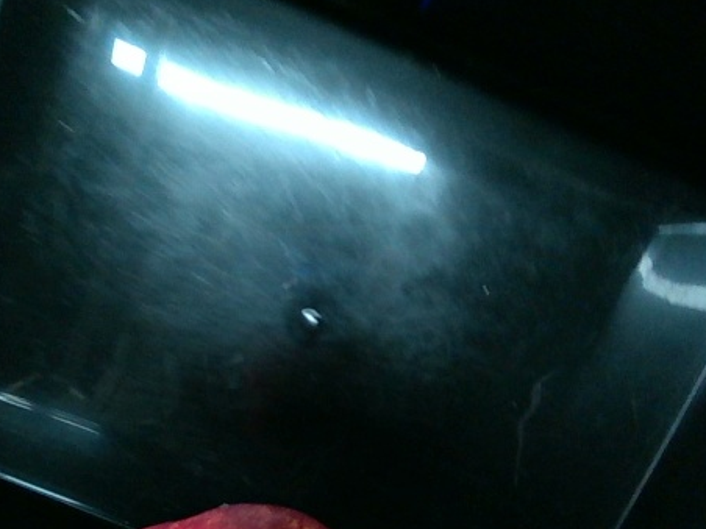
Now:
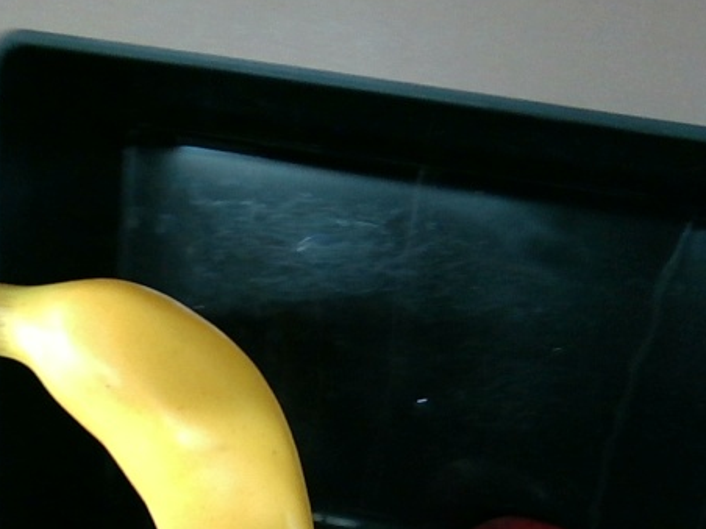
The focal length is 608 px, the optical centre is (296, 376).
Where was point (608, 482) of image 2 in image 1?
[505, 473]
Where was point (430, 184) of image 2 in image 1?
[374, 42]
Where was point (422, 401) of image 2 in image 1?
[308, 318]
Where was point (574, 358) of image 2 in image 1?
[498, 307]
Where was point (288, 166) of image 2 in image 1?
out of view
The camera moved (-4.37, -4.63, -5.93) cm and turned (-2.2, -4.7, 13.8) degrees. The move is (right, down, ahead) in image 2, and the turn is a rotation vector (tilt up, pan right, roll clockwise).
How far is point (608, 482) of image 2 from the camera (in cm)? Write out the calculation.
In image 1: (505, 473)
Lens distortion: small
Corrected for the turn = (505, 473) rotated by (2.2, 4.7, -13.8) degrees = (576, 392)
Parallax in y = 392 - 482 = -90 px
Pixels from centre = 392 - 376 = 16 px
Depth = (focal length · move down - pixels from centre · move ahead) / parallax = (608 · (-4.63) - 16 · (-5.93)) / (-90) = (-2815.04 - (-94.88)) / (-90) = -2720.16 / (-90) = 30.2 cm
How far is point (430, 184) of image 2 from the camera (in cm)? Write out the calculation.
In image 1: (374, 42)
Lens distortion: small
Corrected for the turn = (374, 42) rotated by (2.2, 4.7, -13.8) degrees = (339, -7)
Parallax in y = -7 - 184 = -191 px
Pixels from centre = -7 - 376 = -383 px
Depth = (focal length · move down - pixels from centre · move ahead) / parallax = (608 · (-4.63) - (-383) · (-5.93)) / (-191) = (-2815.04 - 2271.19) / (-191) = -5086.23 / (-191) = 26.6 cm
